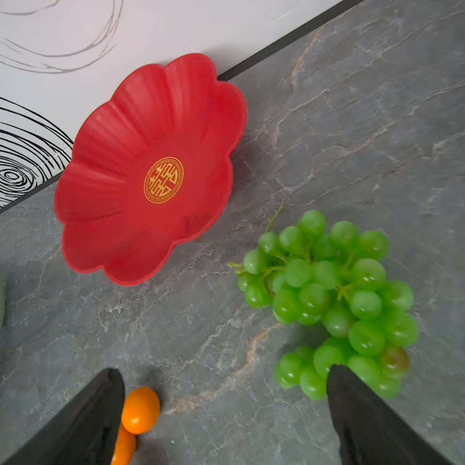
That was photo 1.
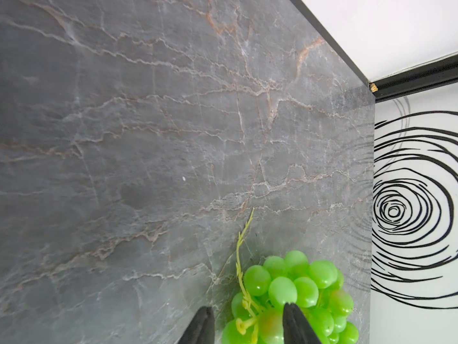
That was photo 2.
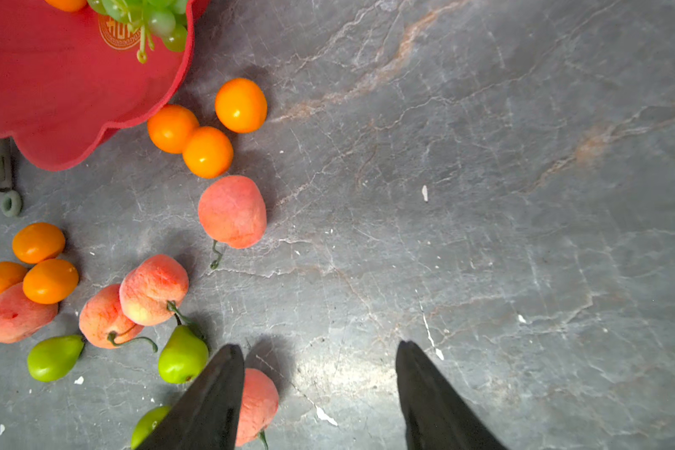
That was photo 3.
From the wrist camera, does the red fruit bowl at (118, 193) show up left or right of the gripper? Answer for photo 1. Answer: Left
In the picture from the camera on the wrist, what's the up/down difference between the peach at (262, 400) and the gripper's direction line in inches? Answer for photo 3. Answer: Down 4 inches
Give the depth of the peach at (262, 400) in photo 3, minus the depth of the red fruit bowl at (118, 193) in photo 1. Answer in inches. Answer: -7 inches
